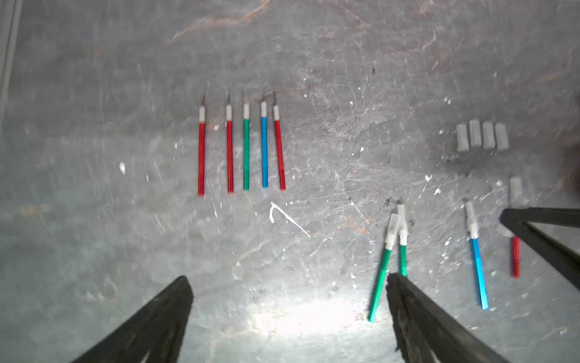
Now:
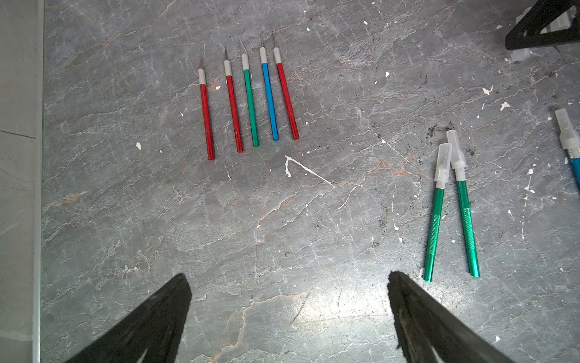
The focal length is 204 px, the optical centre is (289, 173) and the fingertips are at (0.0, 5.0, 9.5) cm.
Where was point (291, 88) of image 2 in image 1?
[284, 144]
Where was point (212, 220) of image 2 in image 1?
[193, 254]
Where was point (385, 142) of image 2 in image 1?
[354, 204]
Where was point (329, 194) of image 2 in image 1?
[304, 242]
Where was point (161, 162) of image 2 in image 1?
[146, 189]
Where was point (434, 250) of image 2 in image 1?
[378, 297]
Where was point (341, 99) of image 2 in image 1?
[324, 162]
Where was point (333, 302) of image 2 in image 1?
[295, 337]
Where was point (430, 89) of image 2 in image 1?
[391, 168]
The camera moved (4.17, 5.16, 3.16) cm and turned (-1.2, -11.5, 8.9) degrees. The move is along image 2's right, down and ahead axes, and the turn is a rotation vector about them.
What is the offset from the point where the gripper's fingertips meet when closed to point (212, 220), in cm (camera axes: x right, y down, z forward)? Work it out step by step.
In image 1: (193, 254)
Lens distortion: small
Without the rotation = (193, 254) rotated by (1.2, 11.5, -8.9) degrees = (252, 254)
Shift in x = 252 - 212 = 40 px
Pixels from centre = 252 - 289 = -37 px
Depth = (focal length * move right - pixels from centre * move ahead) / shift = (204 * 4.17 - (-37) * 3.16) / 40 = (850.68 - (-116.92)) / 40 = 967.6 / 40 = 24.2 cm
Right of the camera: about -9.2 cm
Down from the camera: about 5.2 cm
From the fingertips = (right, down, depth) - fingertips = (-9.2, 5.2, 24.2) - (0.0, 5.0, 9.5) = (-9.2, 0.2, 14.7) cm
Between the fingers? no
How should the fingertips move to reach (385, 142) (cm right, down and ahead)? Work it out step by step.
In image 1: (354, 204)
Lens distortion: small, but non-square pixels can throw off triangulation
Estimated depth: about 23.9 cm
Right of the camera = (x - centre x) * depth / focal length = (385 - 289) * 23.9 / 204 = 11.2 cm
Down from the camera = (y - centre y) * depth / focal length = (142 - 173) * 23.9 / 204 = -3.6 cm
From the fingertips = (right, down, depth) - fingertips = (11.2, -3.6, 23.9) - (0.0, 5.0, 9.5) = (11.2, -8.6, 14.4) cm
Between the fingers? no
